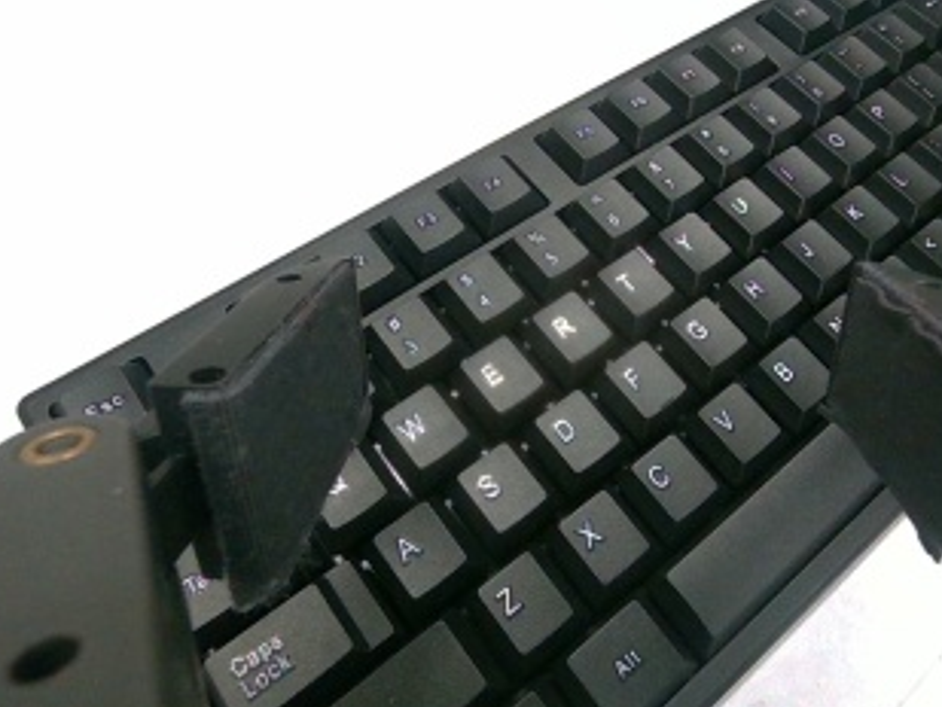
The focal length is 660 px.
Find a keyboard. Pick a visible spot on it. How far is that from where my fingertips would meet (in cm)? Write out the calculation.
Where the fingertips would meet: pixel (584, 334), depth: about 10.8 cm
Keyboard: pixel (602, 455), depth: about 13.2 cm
Forward = object depth - fingertip depth = 13.2 - 10.8 = 2.4 cm
Right of the fingertips: about 0.5 cm
Down from the fingertips: about 2.3 cm
Straight-line distance = sqrt(forward^2 + right^2 + down^2) = sqrt(2.4^2 + 0.5^2 + 2.3^2) = 3.4 cm
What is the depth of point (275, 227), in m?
0.172
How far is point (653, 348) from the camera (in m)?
0.147
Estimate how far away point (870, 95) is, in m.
0.183
